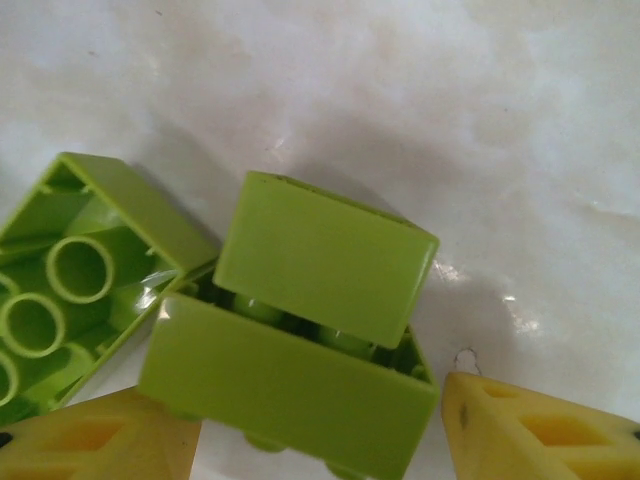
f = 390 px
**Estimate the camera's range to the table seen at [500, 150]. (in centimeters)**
Approx. 8.7 centimeters

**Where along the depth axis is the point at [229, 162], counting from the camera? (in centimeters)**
Approx. 9.2 centimeters

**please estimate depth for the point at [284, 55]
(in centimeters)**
Approx. 8.7 centimeters

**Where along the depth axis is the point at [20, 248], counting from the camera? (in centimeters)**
Approx. 7.8 centimeters

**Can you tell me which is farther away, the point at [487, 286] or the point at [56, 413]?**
The point at [487, 286]

